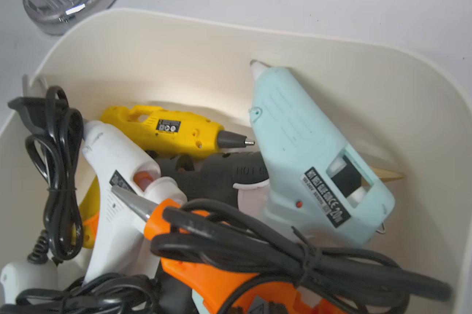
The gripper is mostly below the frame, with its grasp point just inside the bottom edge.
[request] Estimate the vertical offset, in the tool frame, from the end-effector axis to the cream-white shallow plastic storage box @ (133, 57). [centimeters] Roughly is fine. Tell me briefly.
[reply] Go 8 centimeters up.
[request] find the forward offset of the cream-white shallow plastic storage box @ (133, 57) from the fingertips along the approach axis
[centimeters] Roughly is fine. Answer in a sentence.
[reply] The cream-white shallow plastic storage box @ (133, 57) lies ahead of the gripper tips, along the gripper axis, by 14 centimeters.
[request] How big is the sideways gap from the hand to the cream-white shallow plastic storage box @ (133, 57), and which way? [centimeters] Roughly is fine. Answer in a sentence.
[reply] The horizontal offset in the image from the tool tip to the cream-white shallow plastic storage box @ (133, 57) is 8 centimeters to the left.
